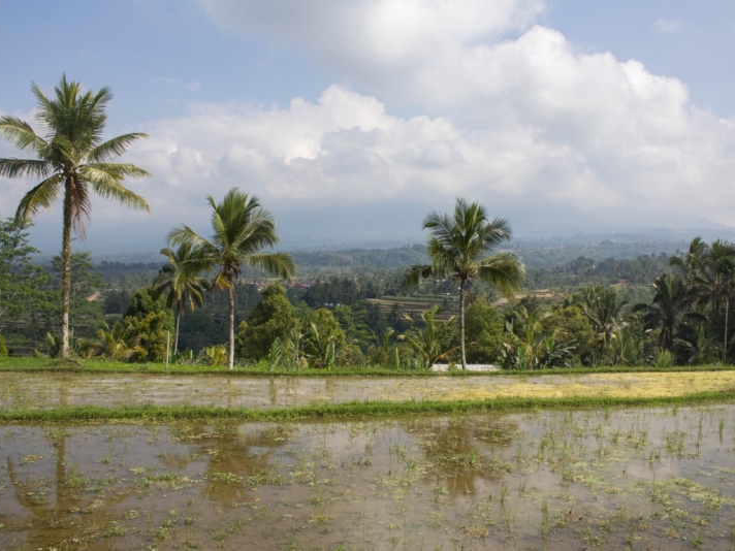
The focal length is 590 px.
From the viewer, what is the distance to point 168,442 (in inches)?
338

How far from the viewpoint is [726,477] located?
760 cm

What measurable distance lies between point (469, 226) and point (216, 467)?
1158 cm

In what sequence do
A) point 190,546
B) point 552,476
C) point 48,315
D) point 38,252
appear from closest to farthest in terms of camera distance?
1. point 190,546
2. point 552,476
3. point 38,252
4. point 48,315

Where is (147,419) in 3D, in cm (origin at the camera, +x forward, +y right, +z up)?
(995, -372, -243)

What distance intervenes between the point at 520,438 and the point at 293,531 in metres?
4.99

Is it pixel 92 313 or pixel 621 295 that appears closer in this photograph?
pixel 92 313

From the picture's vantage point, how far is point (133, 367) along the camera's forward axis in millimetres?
15806

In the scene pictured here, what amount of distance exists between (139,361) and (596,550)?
85.7 ft

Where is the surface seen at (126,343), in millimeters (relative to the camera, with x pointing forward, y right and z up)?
(27647, -11288, -3171)

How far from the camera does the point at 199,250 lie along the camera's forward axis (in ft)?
54.2

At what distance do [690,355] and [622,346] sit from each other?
19.2ft

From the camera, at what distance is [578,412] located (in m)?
11.7

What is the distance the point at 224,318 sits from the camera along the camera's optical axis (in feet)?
203

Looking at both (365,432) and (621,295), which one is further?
(621,295)

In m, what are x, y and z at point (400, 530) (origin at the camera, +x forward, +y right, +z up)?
(5.64, 0.31, -2.45)

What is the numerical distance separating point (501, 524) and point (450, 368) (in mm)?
11975

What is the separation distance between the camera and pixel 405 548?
17.4ft

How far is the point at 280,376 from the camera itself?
1529 centimetres

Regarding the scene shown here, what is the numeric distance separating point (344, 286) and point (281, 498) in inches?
2867

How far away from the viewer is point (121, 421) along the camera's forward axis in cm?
975

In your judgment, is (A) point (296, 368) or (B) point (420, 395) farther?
(A) point (296, 368)

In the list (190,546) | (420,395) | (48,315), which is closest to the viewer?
(190,546)
